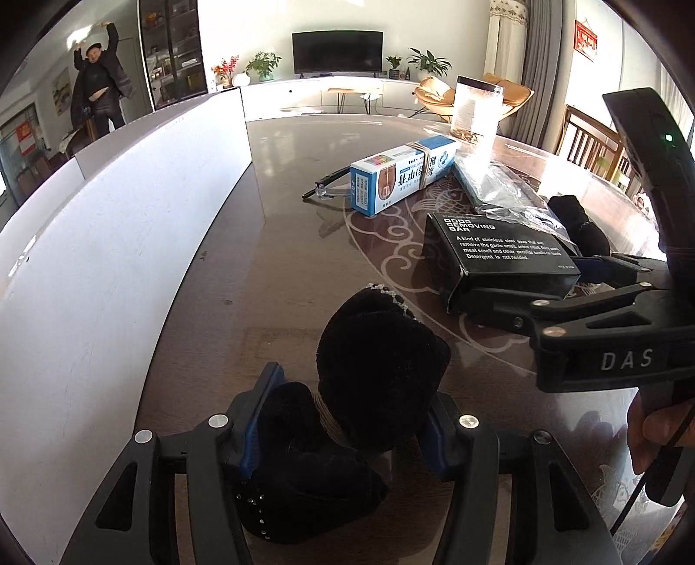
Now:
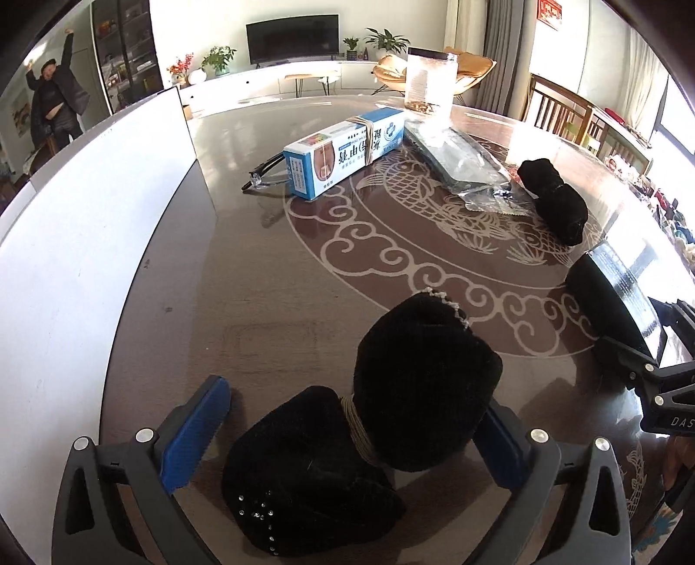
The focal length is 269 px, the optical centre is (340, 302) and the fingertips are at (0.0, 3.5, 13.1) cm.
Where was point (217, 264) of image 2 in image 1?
[277, 265]
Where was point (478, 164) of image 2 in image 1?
[518, 198]
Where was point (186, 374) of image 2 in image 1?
[243, 366]
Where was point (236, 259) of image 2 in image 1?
[299, 262]
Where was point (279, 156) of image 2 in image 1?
[343, 171]
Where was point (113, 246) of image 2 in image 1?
[175, 232]
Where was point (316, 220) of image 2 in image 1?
[375, 236]
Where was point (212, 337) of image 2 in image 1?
[271, 333]
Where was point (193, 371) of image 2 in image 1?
[251, 363]
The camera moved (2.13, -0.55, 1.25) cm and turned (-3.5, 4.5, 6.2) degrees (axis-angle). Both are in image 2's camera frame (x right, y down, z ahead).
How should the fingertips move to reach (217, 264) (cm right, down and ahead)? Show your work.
In image 1: (277, 265)
Lens distortion: too large to triangulate
Estimated depth ~ 15.9 cm
Right of the camera ~ -7.9 cm
Down from the camera ~ -2.5 cm
From the fingertips = (right, down, depth) - fingertips = (-7.9, -2.5, 15.9) - (0.0, 3.5, 13.1) = (-7.9, -6.0, 2.8) cm
If I closed now, would that point be between the fingertips? no
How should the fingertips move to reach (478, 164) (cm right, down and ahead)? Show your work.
In image 1: (518, 198)
Lens distortion: too large to triangulate
Estimated depth ~ 21.6 cm
Right of the camera ~ 13.6 cm
Down from the camera ~ -13.6 cm
From the fingertips = (right, down, depth) - fingertips = (13.6, -13.6, 21.6) - (0.0, 3.5, 13.1) = (13.6, -17.1, 8.5) cm
If I closed now, would that point be between the fingertips? no
